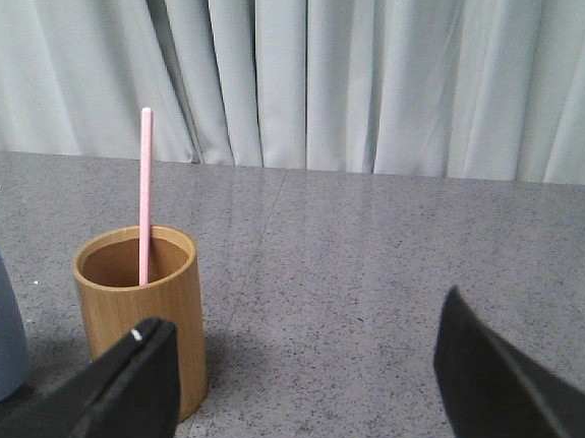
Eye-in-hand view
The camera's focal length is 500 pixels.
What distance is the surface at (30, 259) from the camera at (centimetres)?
roughly 57.6 cm
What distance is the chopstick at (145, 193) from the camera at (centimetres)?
roughly 36.5 cm
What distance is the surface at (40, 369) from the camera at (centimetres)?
roughly 42.6 cm
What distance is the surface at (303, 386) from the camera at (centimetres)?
roughly 41.1 cm
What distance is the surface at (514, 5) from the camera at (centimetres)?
roughly 65.4 cm
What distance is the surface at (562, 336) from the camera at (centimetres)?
roughly 46.7 cm
